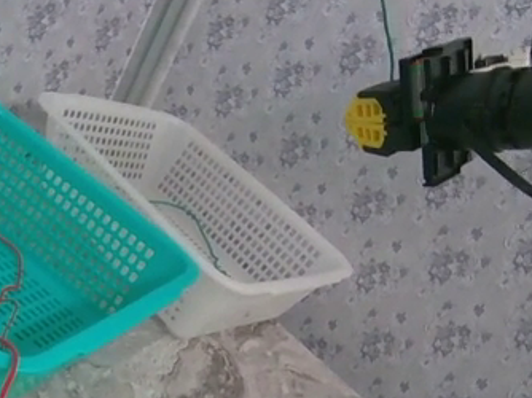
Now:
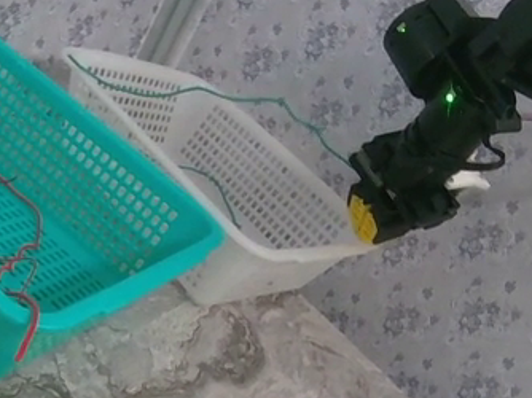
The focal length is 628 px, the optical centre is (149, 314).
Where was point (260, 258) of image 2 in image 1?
[234, 292]
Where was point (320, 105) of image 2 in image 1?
[291, 140]
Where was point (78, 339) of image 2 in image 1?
[60, 377]
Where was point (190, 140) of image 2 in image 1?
[167, 176]
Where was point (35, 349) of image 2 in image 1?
[18, 389]
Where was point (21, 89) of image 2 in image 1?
out of view
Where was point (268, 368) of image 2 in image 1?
out of view
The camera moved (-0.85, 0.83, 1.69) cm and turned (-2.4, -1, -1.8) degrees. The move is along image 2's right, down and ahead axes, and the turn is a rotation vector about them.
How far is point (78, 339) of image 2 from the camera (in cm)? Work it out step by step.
Same point in image 1: (60, 377)
Lens distortion: small
Without the rotation = (60, 377) rotated by (2.4, 1, 1.8) degrees = (70, 348)
Disparity in y = 348 - 339 = 9 px, too small to triangulate
Depth ≈ 51.4 cm
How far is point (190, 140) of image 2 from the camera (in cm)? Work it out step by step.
Same point in image 1: (167, 176)
Lens distortion: small
Without the rotation = (167, 176) rotated by (2.4, 1, 1.8) degrees = (183, 149)
Disparity in y = 149 - 140 = 9 px, too small to triangulate
Depth ≈ 84.8 cm
